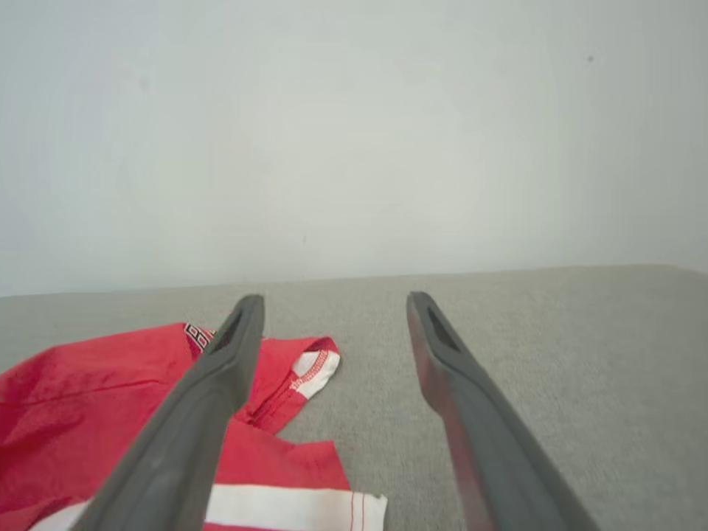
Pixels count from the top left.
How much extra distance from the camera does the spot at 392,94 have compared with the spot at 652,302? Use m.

0.159

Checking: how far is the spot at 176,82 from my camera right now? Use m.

0.515

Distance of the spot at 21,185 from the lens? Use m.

0.610

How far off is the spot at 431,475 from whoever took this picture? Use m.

0.190

